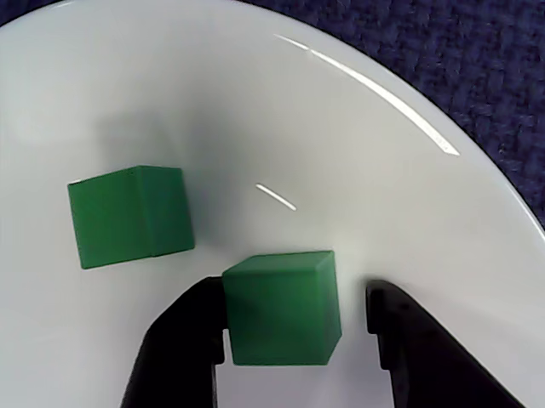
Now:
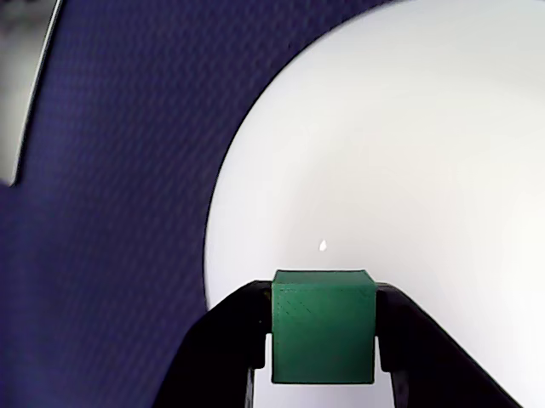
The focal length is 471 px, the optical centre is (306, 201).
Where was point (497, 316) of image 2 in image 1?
out of view
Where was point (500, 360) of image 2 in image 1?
out of view
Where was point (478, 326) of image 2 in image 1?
out of view
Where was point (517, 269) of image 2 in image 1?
out of view
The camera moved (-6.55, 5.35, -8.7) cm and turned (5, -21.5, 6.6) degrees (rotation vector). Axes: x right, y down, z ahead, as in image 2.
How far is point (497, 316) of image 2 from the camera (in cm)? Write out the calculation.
Same point in image 1: out of view, so can't triangulate
Estimated depth ≈ 19.5 cm
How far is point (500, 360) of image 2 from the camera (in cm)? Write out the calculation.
Same point in image 1: out of view, so can't triangulate
Estimated depth ≈ 19.3 cm
